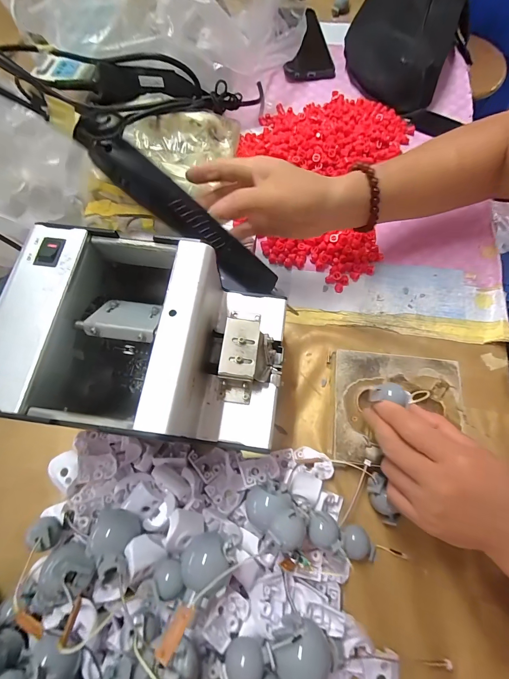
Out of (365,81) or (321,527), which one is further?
(365,81)

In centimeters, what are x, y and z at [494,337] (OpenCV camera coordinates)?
(25.3, -0.2, 32.8)

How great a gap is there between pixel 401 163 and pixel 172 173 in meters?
0.237

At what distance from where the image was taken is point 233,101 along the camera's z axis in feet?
1.356

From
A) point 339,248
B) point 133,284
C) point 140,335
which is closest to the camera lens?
point 140,335

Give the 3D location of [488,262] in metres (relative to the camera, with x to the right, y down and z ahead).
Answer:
(0.272, -0.089, 0.361)

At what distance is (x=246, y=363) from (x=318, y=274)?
0.183 m

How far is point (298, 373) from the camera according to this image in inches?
12.54

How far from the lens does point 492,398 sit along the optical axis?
0.312m

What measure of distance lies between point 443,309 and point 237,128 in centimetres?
35.6

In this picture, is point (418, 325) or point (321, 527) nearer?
point (321, 527)

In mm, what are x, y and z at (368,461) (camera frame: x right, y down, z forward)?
(98, 105, 267)

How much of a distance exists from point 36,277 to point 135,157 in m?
0.156

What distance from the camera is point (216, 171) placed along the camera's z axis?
0.286 metres

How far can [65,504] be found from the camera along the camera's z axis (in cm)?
27.5

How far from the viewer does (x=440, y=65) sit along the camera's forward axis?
1.325 ft

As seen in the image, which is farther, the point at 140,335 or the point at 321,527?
the point at 321,527

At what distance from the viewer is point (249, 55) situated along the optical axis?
400 millimetres

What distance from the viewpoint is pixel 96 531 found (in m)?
0.232

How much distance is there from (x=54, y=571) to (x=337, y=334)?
31.2 centimetres

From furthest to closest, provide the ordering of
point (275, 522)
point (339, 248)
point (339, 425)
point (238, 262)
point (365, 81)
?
point (365, 81)
point (339, 248)
point (238, 262)
point (339, 425)
point (275, 522)

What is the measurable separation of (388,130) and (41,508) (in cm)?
59.7

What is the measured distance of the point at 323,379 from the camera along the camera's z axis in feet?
1.044
